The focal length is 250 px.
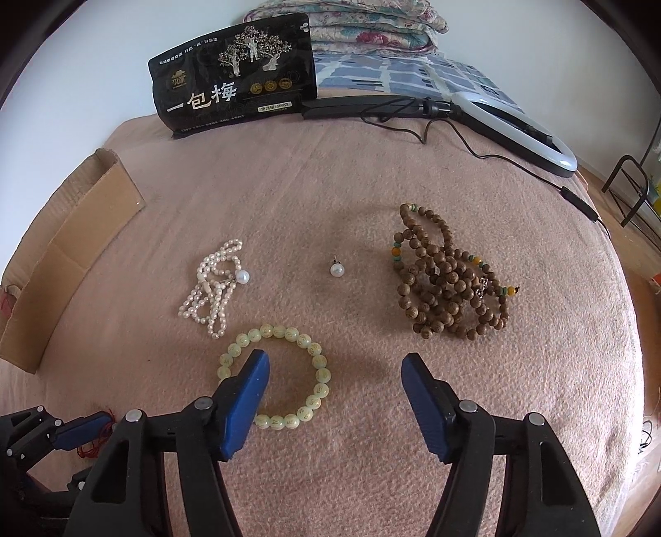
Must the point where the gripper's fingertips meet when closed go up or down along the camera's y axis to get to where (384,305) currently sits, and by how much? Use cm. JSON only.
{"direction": "up", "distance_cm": 2.6}

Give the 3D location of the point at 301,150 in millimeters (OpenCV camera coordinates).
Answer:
(-33, -140, 233)

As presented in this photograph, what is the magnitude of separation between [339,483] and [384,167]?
24.5cm

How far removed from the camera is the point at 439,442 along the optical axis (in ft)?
0.220

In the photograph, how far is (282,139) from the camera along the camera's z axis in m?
0.249

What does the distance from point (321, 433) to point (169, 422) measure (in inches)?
2.99

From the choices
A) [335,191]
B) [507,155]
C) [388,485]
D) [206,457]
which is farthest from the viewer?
[507,155]

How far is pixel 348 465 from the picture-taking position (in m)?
0.105

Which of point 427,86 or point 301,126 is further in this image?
point 427,86

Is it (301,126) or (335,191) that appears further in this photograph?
(301,126)

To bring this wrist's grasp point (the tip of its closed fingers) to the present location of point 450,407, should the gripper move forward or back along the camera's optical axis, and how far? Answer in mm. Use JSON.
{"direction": "back", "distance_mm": 54}

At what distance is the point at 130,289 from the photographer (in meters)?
0.158

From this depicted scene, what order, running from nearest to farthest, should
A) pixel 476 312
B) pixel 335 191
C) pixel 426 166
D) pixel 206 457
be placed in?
pixel 206 457
pixel 476 312
pixel 335 191
pixel 426 166

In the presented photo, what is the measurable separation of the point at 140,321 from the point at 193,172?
17.4 centimetres

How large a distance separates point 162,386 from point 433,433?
15.0 centimetres

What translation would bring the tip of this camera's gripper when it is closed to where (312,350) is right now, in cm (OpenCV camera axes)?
(-1.2, -0.3, 0.1)

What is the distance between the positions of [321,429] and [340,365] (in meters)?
0.036

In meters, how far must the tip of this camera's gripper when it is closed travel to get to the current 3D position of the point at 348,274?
0.054

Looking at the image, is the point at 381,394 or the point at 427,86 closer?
the point at 381,394

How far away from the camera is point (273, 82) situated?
244 millimetres

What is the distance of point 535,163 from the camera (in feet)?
0.778

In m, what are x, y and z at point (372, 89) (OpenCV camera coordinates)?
(0.075, -0.380, 0.376)

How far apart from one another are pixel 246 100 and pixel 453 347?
365 millimetres

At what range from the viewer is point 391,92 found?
36.8 centimetres

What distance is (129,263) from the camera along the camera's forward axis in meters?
0.171

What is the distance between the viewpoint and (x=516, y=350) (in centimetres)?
12.8

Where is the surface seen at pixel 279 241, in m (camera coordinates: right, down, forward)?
(-0.038, -0.032, 0.174)
